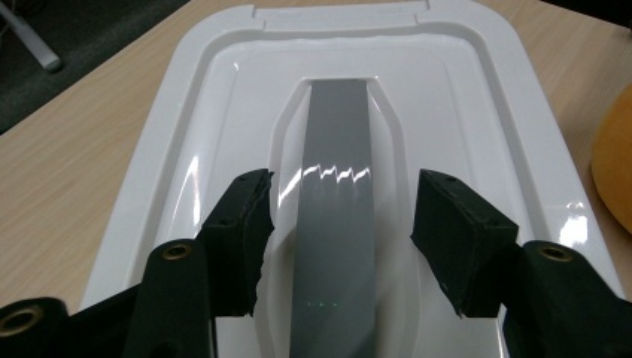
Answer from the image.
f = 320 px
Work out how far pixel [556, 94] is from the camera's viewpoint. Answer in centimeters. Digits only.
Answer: 29.7
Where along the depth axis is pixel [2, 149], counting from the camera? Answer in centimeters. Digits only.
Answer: 32.0
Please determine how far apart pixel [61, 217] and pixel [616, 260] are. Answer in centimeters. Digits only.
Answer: 42.6
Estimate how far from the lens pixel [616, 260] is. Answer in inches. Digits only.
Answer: 8.5
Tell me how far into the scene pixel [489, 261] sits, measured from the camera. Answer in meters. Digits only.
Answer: 0.071
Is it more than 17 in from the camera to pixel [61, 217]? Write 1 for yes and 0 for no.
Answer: 0
